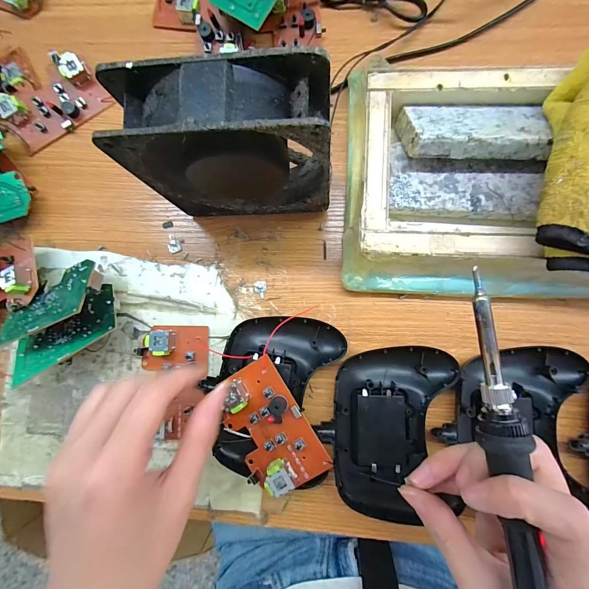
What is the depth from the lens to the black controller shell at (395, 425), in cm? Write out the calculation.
Opposite edges: (408, 346), (365, 516)
Real size parallel to the image plane ≈ 13.2 cm
Size in pixels = √((408 - 365)² + (516 - 346)²) = 175 px
Focal length ≈ 310 px
Distance from the camera = focal length × real size / size in pixels = 310 × 13.2 / 175 = 23.4 cm
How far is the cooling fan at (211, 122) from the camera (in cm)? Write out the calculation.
Opposite edges: (91, 135), (330, 135)
Real size parallel to the image plane ≈ 15.8 cm
Size in pixels = 330 - 91 = 239 px
Distance from the camera = focal length × real size / size in pixels = 310 × 15.8 / 239 = 20.5 cm
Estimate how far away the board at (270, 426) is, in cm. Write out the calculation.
Opposite edges: (235, 372), (304, 485)
Real size parallel to the image plane ≈ 9.4 cm
Size in pixels = √((304 - 235)² + (485 - 372)²) = 132 px
Distance from the camera = focal length × real size / size in pixels = 310 × 9.4 / 132 = 22.1 cm
